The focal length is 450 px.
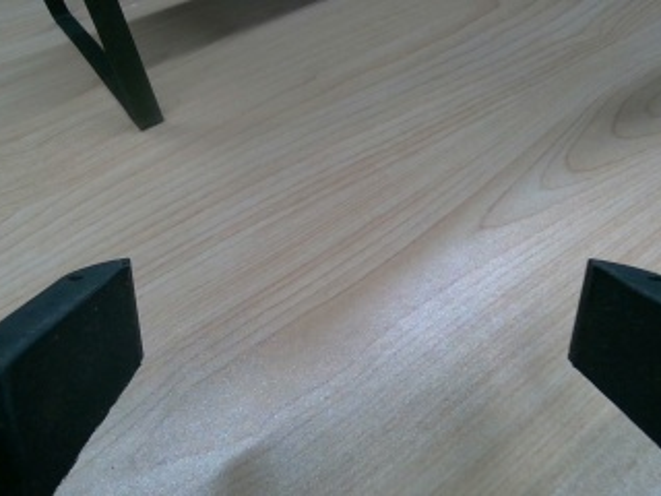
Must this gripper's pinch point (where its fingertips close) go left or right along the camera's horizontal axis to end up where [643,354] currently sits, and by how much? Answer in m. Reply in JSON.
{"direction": "right", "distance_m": 0.054}

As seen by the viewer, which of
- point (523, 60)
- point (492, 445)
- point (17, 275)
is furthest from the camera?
point (523, 60)

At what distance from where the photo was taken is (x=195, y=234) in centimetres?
20.7

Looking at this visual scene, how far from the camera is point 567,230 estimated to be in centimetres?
19.1

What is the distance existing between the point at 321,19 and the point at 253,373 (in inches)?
10.99

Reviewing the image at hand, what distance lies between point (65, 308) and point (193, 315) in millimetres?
114

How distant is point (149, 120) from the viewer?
0.263 m

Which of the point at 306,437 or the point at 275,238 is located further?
the point at 275,238

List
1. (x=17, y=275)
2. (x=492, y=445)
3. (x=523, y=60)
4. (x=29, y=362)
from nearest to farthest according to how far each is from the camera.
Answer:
(x=29, y=362) → (x=492, y=445) → (x=17, y=275) → (x=523, y=60)

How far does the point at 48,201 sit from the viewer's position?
23.1 centimetres

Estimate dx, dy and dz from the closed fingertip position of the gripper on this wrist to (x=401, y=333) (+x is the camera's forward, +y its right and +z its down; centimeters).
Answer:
(5.3, 2.2, 2.4)

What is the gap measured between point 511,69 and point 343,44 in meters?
0.110

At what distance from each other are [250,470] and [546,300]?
4.76 inches

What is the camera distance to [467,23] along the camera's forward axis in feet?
1.022

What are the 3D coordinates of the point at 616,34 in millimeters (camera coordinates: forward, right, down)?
(286, 177, -132)

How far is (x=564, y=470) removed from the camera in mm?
135

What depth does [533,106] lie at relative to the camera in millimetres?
247

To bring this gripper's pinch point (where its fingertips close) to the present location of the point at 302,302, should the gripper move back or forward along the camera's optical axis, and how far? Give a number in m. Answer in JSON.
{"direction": "forward", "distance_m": 0.065}

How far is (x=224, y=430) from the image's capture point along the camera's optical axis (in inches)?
5.84

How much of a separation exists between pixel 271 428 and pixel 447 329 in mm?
71

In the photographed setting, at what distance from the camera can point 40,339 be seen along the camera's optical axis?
0.060m

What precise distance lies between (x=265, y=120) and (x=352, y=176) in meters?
0.072

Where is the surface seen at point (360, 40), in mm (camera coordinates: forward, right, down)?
(311, 20, -143)

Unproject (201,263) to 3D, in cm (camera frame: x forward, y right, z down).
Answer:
(19.6, -5.7, 0.7)

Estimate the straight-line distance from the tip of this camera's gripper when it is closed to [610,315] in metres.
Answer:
0.057

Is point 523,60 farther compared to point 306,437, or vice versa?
point 523,60
